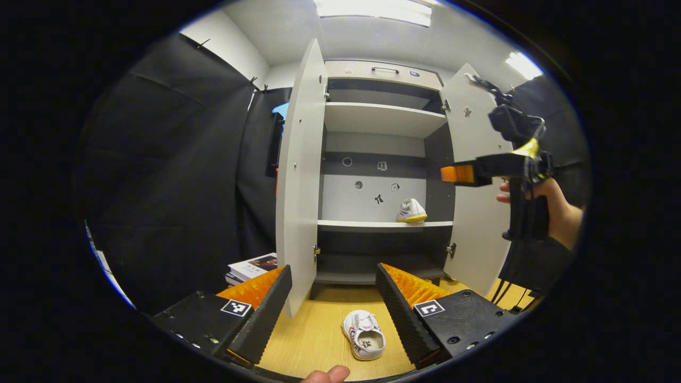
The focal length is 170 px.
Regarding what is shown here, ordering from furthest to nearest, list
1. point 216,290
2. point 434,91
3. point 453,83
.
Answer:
point 216,290 > point 434,91 > point 453,83

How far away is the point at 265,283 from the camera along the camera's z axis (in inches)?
4.22

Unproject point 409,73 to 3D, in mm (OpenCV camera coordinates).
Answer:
(304, -584, 512)

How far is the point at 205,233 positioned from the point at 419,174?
1.148 m

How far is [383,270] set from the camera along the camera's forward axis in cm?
13.1

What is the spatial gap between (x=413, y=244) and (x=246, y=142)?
1168mm

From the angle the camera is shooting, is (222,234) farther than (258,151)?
No

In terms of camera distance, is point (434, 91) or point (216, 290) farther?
point (216, 290)

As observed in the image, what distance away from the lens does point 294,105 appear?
0.252 meters

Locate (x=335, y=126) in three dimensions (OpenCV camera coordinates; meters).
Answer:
(-0.014, -0.342, 0.720)

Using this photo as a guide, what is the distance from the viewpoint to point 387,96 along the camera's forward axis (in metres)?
0.644

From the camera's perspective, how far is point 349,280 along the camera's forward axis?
454mm

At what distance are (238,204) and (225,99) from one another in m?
0.753

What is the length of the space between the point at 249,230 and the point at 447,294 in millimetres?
1067

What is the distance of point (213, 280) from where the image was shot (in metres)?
0.636

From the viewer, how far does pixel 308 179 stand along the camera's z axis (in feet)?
1.209

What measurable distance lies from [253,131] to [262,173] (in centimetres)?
34.1

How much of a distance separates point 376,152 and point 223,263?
3.599 ft

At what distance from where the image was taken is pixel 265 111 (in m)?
0.986

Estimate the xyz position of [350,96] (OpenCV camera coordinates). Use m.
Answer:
(0.055, -0.512, 0.680)

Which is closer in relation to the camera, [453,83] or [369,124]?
[453,83]

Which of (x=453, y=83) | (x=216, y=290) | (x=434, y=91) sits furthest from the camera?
(x=216, y=290)

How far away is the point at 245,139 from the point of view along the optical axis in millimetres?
935
